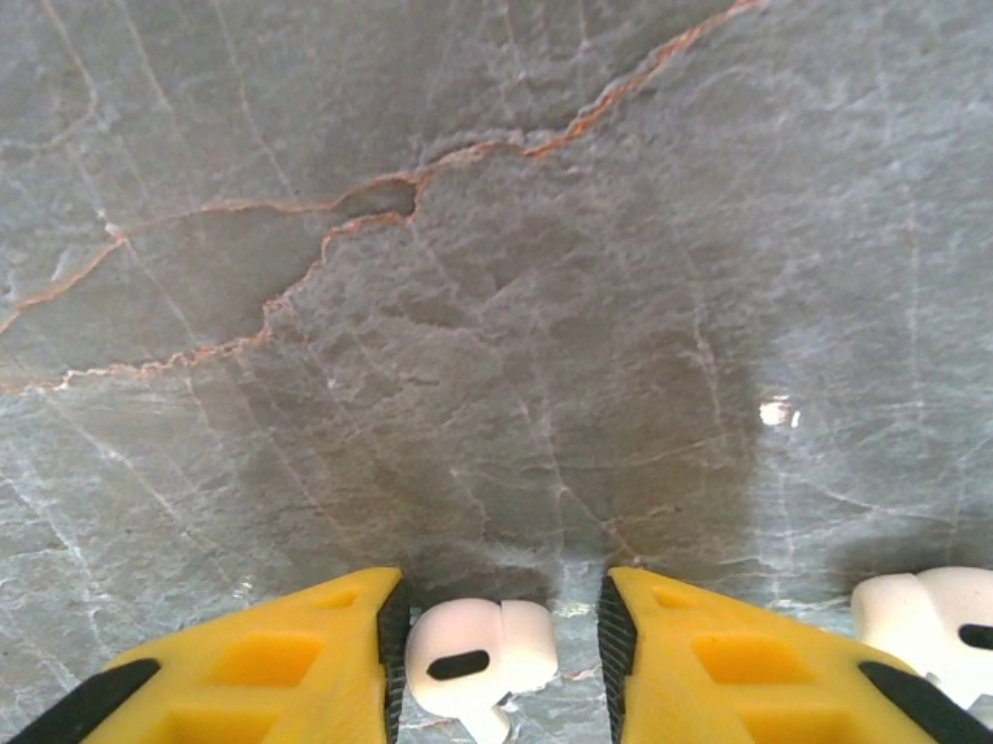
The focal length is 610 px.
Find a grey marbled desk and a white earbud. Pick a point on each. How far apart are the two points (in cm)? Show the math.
Grey marbled desk: pixel (497, 310), depth ≈ 7.3 cm
White earbud: pixel (466, 659), depth ≈ 8.2 cm
Difference across the image ≈ 4.7 cm
Depth difference = 8.2 - 7.3 = 0.9 cm
Total distance = √(difference across the image² + depth difference²) = √(4.7² + 0.9²) = 4.8 cm
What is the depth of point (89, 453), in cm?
8.7
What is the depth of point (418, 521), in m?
0.088
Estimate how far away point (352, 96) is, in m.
0.064
